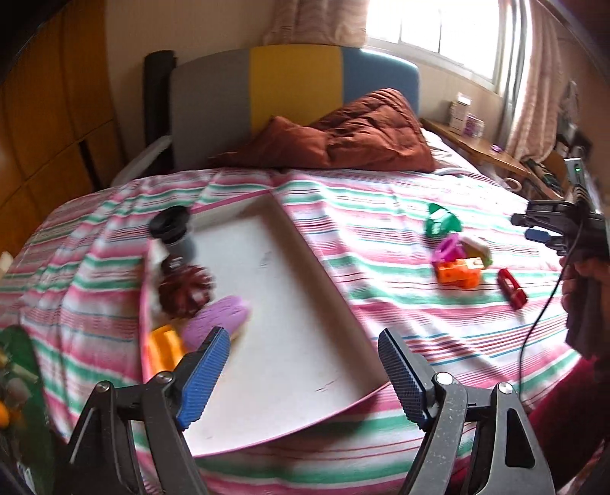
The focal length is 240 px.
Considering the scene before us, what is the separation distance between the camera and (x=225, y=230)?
0.311 m

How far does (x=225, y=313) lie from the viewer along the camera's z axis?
7.64 inches

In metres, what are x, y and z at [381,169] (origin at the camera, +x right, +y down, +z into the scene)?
(0.172, -0.212, 0.460)

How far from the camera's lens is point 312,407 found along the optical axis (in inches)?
6.50

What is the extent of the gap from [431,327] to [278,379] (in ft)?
0.531

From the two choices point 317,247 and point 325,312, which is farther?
point 317,247

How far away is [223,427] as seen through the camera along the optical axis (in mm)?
150

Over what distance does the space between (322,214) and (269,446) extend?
11.35 inches

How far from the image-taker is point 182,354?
0.566 feet

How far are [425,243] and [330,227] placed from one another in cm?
14.7

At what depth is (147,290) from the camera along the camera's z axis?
0.700ft

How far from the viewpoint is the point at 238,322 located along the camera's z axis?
193 mm

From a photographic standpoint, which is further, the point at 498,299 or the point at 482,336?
the point at 498,299

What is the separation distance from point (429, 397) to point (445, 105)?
62.98 inches

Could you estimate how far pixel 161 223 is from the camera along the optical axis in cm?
22.5

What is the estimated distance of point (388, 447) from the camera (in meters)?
0.138

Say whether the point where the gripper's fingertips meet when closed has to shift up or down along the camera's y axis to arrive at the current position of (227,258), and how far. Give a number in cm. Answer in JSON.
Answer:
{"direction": "up", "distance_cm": 4.4}

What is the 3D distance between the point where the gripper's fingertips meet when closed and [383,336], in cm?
4.8

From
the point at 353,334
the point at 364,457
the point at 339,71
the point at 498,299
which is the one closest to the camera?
the point at 364,457

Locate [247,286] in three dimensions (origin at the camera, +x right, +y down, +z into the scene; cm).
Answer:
(-6.0, 2.2, 24.8)

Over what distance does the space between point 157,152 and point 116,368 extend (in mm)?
879

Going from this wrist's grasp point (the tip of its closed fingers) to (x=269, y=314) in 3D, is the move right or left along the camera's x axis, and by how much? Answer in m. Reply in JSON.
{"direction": "left", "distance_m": 0.032}

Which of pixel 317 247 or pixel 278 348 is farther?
pixel 317 247

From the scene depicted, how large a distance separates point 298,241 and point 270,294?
73 millimetres

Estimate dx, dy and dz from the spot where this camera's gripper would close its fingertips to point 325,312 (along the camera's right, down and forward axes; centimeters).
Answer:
(2.2, 1.0, 9.5)

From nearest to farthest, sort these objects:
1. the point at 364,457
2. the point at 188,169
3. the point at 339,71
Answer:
the point at 364,457 → the point at 339,71 → the point at 188,169

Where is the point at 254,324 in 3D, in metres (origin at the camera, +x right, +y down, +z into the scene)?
(-0.047, 0.056, 0.217)
